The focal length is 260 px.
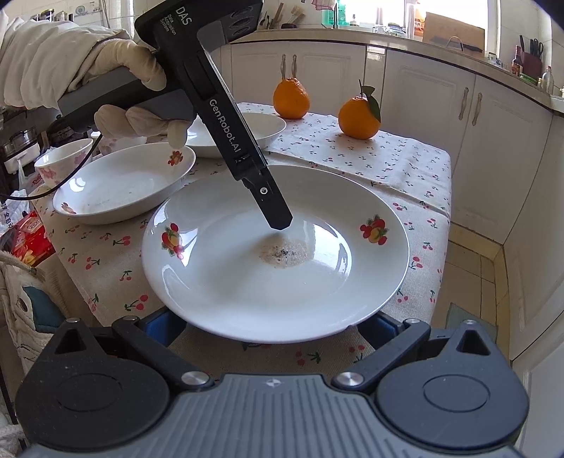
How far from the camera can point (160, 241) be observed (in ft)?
0.516

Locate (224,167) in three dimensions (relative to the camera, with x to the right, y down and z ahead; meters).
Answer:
(-0.064, -0.099, 0.333)

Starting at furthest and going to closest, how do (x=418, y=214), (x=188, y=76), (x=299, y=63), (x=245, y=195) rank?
(x=299, y=63) → (x=418, y=214) → (x=245, y=195) → (x=188, y=76)

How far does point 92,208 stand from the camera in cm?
25.0

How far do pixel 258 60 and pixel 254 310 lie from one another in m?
1.381

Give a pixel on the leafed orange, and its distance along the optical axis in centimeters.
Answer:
[359,116], 40.9 centimeters

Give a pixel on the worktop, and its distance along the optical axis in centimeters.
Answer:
(398, 165), 35.4 centimeters

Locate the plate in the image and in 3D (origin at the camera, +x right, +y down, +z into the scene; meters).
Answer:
(225, 288), at (-0.028, 0.028, 0.153)

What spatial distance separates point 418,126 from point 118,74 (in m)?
1.097

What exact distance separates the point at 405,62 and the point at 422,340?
3.684ft

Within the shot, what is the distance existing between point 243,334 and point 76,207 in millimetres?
274

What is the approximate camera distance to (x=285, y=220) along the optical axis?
0.176 meters

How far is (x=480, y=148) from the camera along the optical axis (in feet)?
2.508

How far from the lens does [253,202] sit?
21.8 centimetres

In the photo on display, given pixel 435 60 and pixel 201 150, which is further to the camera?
pixel 435 60

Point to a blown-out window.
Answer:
(451, 13)

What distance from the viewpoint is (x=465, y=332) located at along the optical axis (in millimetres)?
69

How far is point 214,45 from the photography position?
17.3 centimetres

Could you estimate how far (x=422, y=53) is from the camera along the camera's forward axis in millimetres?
673

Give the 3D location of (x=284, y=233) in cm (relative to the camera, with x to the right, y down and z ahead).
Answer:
(0.9, -0.7, 19.4)

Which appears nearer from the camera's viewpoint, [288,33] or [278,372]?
[278,372]
